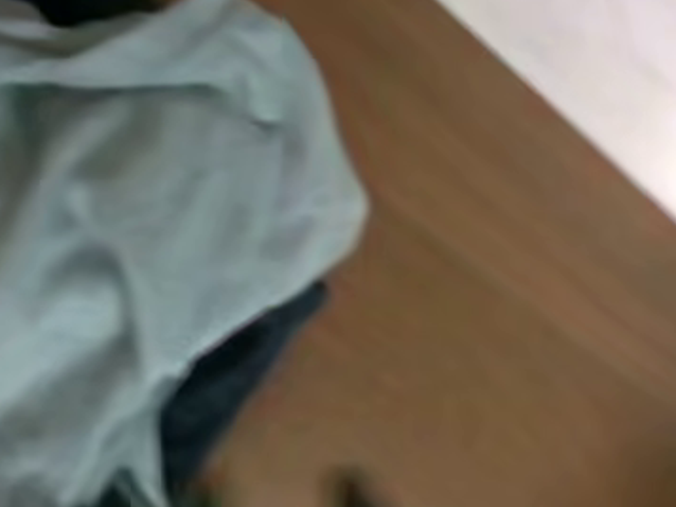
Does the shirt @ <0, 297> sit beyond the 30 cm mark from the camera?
Nope
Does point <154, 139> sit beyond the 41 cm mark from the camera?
Nope
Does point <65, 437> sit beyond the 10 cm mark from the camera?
Yep
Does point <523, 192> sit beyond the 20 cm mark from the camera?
Yep
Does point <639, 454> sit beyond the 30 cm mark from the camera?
Yep
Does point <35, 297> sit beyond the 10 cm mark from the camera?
Yep
